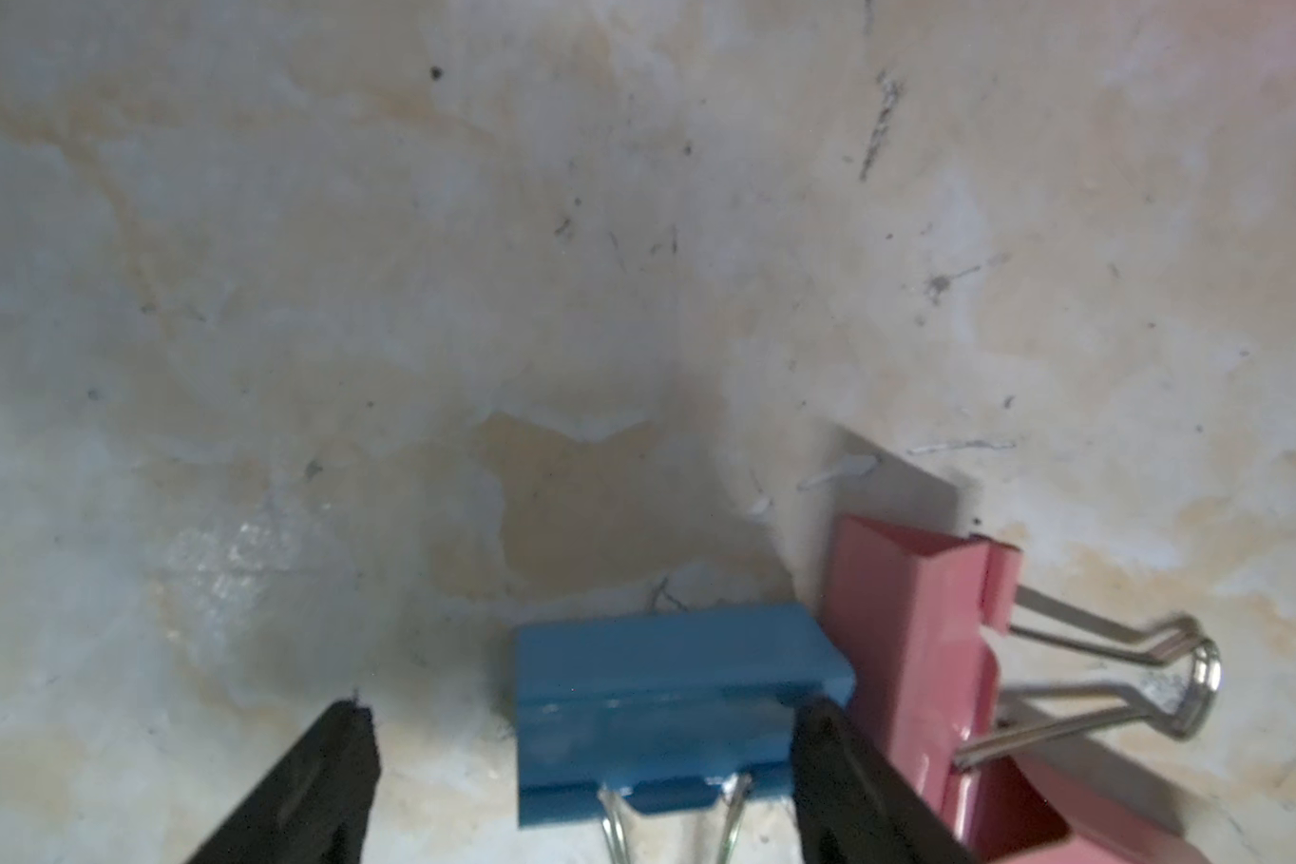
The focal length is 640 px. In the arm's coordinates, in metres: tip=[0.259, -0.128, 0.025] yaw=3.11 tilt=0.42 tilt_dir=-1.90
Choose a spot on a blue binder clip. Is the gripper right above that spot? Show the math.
Blue binder clip: at (664, 704)
Going straight down, the gripper lands at: (597, 729)
Gap right in the image ≈ 0.009 m
Gap up in the image ≈ 0.005 m
Image right, in the arm's axes = (cos(yaw), sin(yaw)) = (cos(3.11), sin(3.11)) = (-1.000, 0.032)
Image up, in the arm's axes = (-sin(yaw), cos(yaw)) = (-0.032, -1.000)
Move = gap right · image right + gap up · image up = 0.009 · (-1.000, 0.032) + 0.005 · (-0.032, -1.000) = (-0.009, -0.005) m
New position = tip + move = (0.259, -0.128) + (-0.009, -0.005) = (0.250, -0.133) m
Length of the move = √((-0.009)² + (-0.005)²) = 0.010 m
Lined up (within 0.02 m)? 0.010 < 0.02, so yes
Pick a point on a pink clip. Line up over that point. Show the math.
Pink clip: at (911, 635)
Going straight down, the gripper lands at: (597, 729)
Gap right in the image ≈ 0.049 m
Gap up in the image ≈ 0.012 m
Image right, in the arm's axes = (cos(yaw), sin(yaw)) = (cos(3.11), sin(3.11)) = (-1.000, 0.032)
Image up, in the arm's axes = (-sin(yaw), cos(yaw)) = (-0.032, -1.000)
Move = gap right · image right + gap up · image up = 0.049 · (-1.000, 0.032) + 0.012 · (-0.032, -1.000) = (-0.049, -0.010) m
New position = tip + move = (0.259, -0.128) + (-0.049, -0.010) = (0.210, -0.138) m
Length of the move = √((-0.049)² + (-0.010)²) = 0.050 m
Lined up before the move (within 0.02 m)? 0.050 ≥ 0.02, so no
